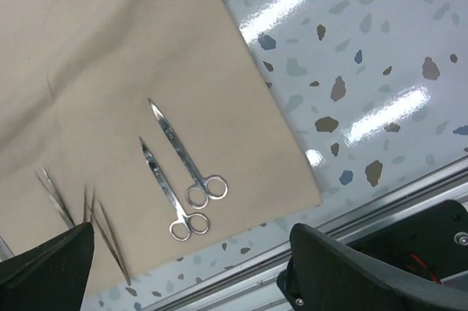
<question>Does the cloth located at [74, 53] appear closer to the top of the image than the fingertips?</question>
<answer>Yes.</answer>
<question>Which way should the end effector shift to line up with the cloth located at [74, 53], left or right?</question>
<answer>left</answer>
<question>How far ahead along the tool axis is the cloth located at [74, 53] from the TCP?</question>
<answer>28.3 centimetres forward.</answer>
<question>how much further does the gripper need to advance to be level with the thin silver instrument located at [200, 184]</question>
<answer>Around 17.6 centimetres forward.</answer>
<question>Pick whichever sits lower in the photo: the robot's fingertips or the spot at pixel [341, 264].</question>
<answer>In the photo, the spot at pixel [341, 264] appears lower than the robot's fingertips.</answer>
